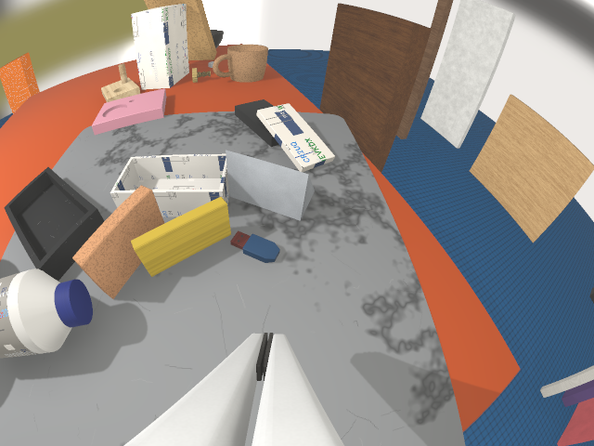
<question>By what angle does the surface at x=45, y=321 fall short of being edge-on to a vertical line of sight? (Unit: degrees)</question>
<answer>31 degrees.</answer>
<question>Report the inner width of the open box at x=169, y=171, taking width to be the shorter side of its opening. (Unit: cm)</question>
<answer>4.5 centimeters.</answer>
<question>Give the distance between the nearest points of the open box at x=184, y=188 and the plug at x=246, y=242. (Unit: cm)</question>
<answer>2.2 centimeters.</answer>
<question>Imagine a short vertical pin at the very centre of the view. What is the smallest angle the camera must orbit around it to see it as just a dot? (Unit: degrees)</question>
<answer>41 degrees.</answer>
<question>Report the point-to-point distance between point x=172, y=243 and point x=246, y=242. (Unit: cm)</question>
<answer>5.6 centimeters.</answer>
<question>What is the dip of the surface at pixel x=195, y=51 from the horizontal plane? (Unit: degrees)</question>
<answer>56 degrees.</answer>
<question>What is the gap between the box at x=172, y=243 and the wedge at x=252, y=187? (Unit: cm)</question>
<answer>3.4 centimeters.</answer>
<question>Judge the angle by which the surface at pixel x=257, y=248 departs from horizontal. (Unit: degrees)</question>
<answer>1 degree.</answer>
